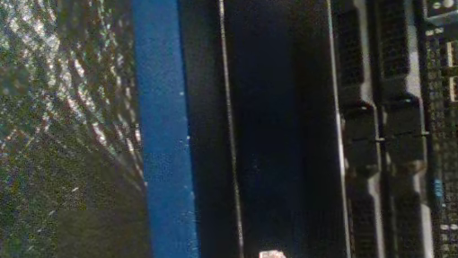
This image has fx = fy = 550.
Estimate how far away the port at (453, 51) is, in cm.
29.6
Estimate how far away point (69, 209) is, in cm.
29.0
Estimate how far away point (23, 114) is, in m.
0.271
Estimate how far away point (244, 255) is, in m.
0.404
